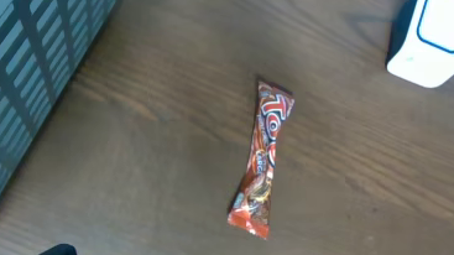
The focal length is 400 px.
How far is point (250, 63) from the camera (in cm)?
52.9
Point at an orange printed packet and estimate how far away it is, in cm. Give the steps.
Pixel: (248, 217)
Endpoints: (247, 229), (279, 89)
Size in the image = √((279 − 247)² + (229 − 89)²) = 144 px
Real size ≈ 18.0 cm
Depth = focal length × real size / size in the image = 400 × 18.0 / 144 = 50.0 cm
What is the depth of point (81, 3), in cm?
34.8
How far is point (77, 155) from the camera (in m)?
0.43
